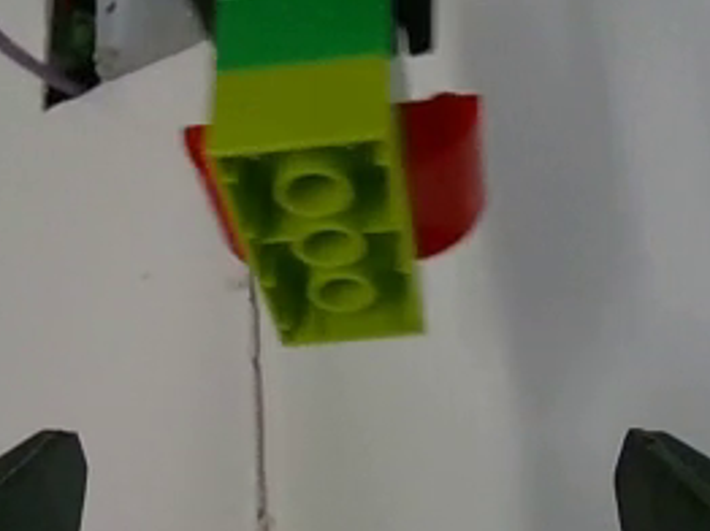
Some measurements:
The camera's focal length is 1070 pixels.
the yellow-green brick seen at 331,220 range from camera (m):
0.197
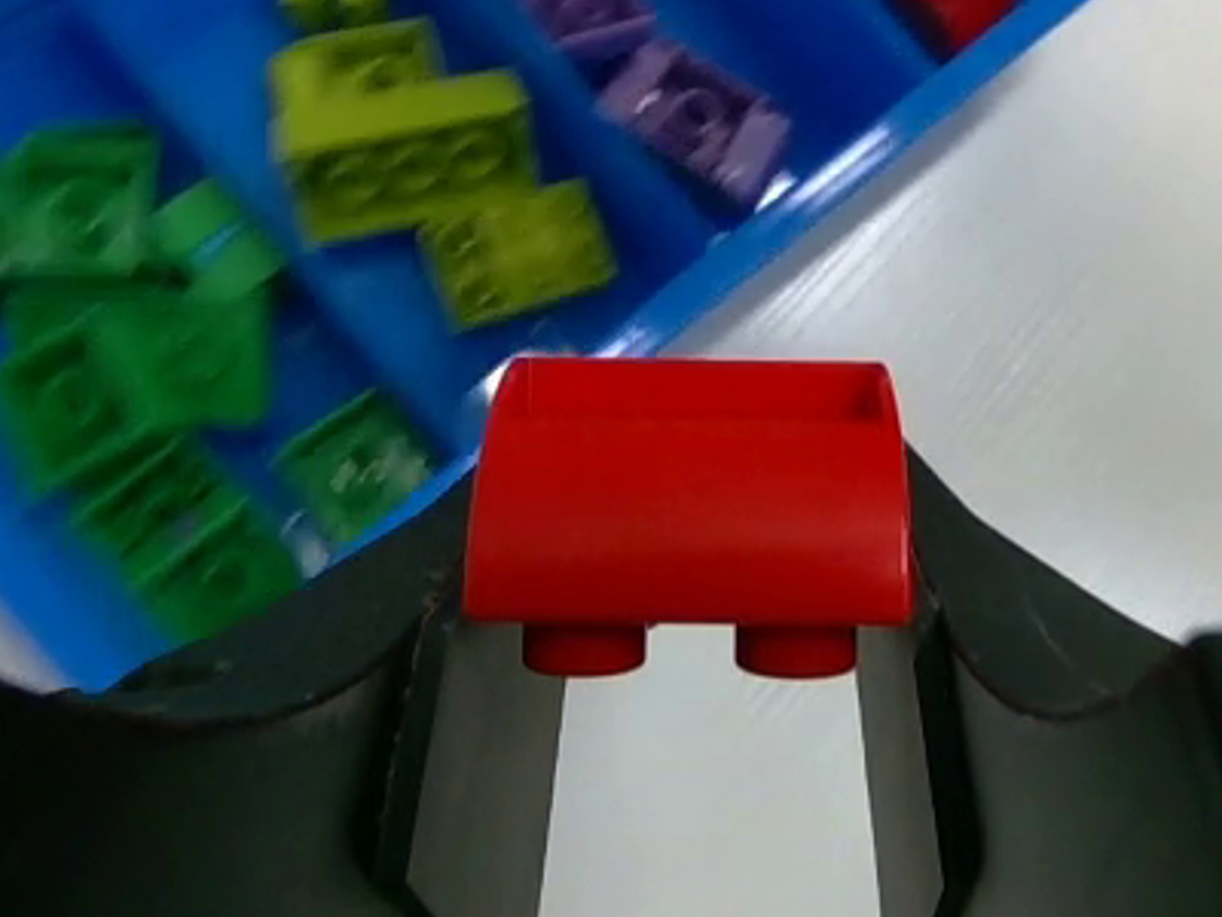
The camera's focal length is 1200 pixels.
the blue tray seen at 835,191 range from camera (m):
0.300
